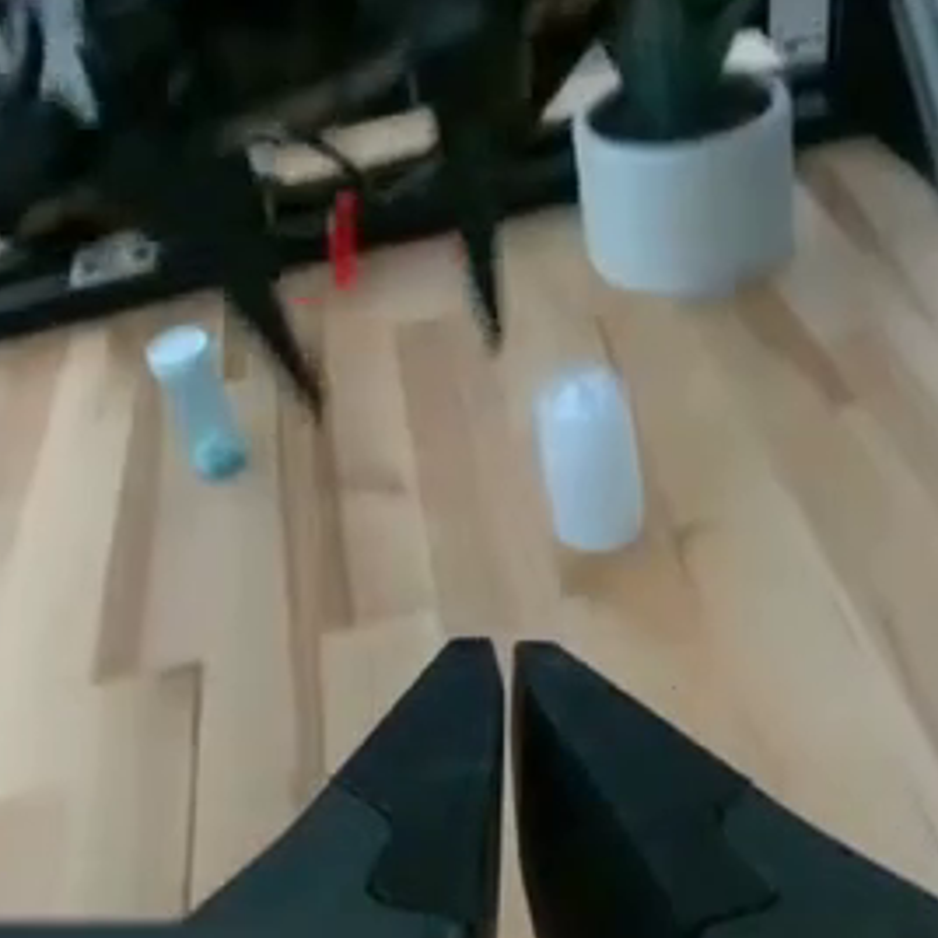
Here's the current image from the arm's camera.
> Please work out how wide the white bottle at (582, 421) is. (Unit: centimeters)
3.1 centimeters
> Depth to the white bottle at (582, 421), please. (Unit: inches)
I'd say 14.9 inches.
